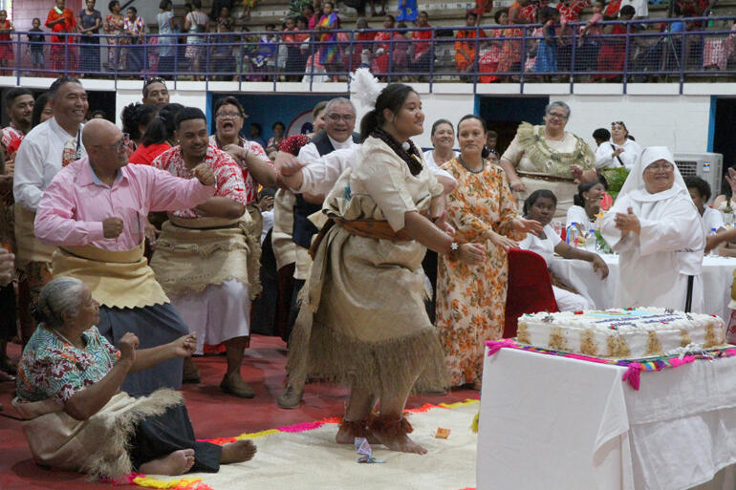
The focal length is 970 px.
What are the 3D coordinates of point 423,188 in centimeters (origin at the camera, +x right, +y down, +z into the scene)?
(25, -25, 437)

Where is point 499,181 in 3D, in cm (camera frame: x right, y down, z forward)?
(79, -39, 586)

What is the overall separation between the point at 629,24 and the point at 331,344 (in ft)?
32.6

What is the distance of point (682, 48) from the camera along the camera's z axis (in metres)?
12.9

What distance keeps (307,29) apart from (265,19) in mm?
2093

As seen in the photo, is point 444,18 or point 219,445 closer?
point 219,445

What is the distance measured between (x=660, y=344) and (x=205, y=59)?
50.9ft

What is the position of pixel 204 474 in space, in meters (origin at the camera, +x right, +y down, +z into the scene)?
(-0.67, 0.94, 3.95)

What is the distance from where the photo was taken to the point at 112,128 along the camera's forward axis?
4.35 meters

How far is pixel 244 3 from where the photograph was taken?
19.8 metres

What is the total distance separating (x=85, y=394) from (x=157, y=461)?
0.43 meters

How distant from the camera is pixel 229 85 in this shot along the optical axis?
1773cm

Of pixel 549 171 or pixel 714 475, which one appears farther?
pixel 549 171

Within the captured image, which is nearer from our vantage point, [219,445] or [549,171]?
[219,445]

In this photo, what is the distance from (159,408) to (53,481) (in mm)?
492

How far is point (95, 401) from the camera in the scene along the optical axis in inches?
147

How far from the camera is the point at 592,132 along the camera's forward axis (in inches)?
555

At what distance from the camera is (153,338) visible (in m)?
4.35

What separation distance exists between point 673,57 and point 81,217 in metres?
10.6

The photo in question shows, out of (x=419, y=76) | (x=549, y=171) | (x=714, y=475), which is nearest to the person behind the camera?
(x=714, y=475)

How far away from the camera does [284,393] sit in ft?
17.7

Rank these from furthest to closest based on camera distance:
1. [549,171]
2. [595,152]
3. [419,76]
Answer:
1. [419,76]
2. [595,152]
3. [549,171]

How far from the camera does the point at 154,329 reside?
4367mm
